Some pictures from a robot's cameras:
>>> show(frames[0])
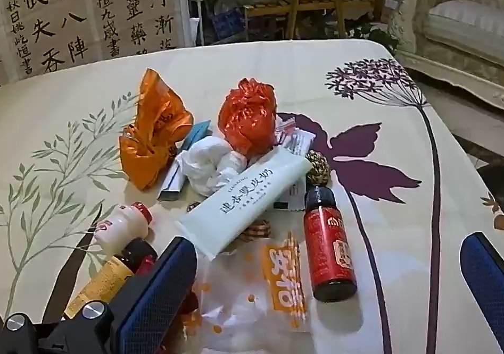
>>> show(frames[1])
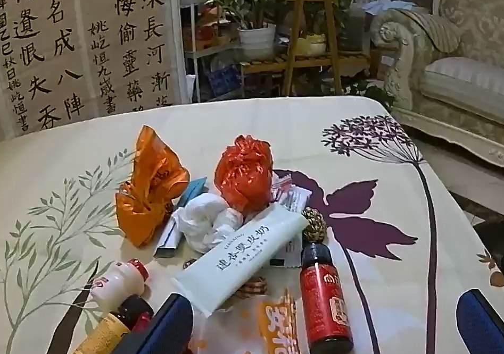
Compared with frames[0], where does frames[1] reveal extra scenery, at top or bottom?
Top.
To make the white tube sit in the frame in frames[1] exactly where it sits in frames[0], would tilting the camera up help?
No.
